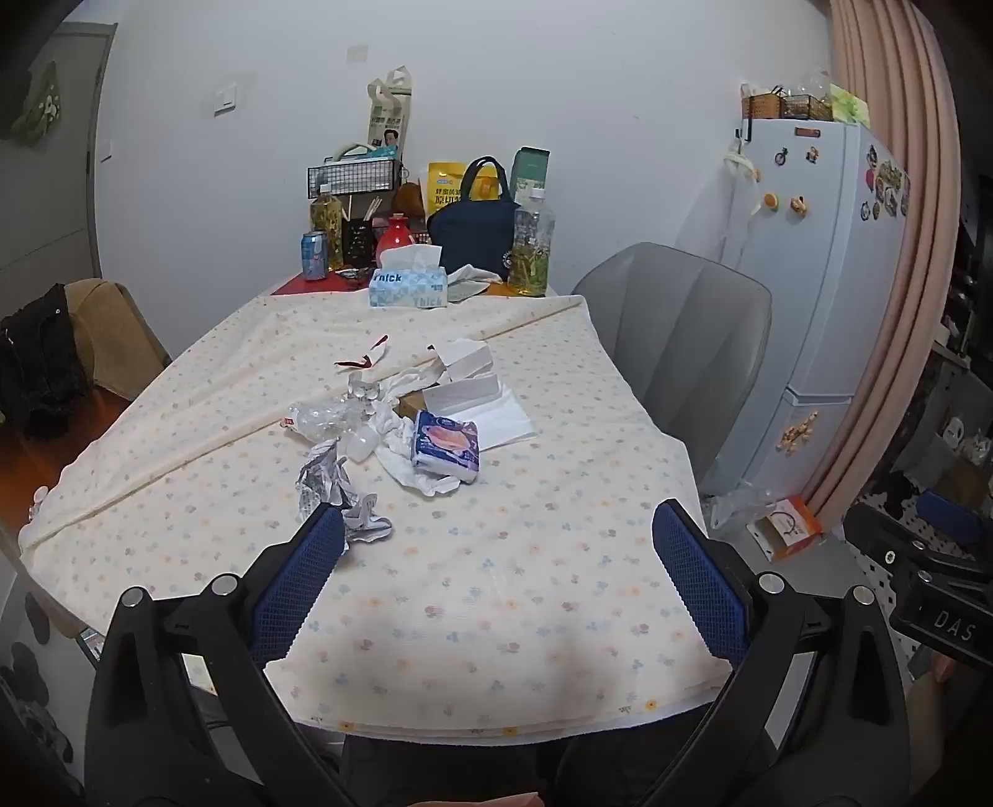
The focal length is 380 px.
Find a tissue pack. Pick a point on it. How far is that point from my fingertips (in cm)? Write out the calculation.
Where the fingertips would meet: at (495, 497), depth ≈ 13.1 cm
Tissue pack: at (445, 446), depth ≈ 31.0 cm
Forward = object depth - fingertip depth = 31.0 - 13.1 = 17.9 cm
Right of the fingertips ≈ -4.1 cm
Down from the fingertips ≈ 0.5 cm
Total distance = √(forward² + right² + down²) = √(17.9² + (-4.1)² + 0.5²) = 18.4 cm
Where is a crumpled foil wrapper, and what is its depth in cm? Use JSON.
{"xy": [329, 491], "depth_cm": 22.7}
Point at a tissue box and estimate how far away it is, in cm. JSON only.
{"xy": [408, 283], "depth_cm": 62.0}
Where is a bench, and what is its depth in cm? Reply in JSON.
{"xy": [509, 634], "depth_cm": 20.3}
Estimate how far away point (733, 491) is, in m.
0.990
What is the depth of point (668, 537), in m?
0.097
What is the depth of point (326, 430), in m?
0.318
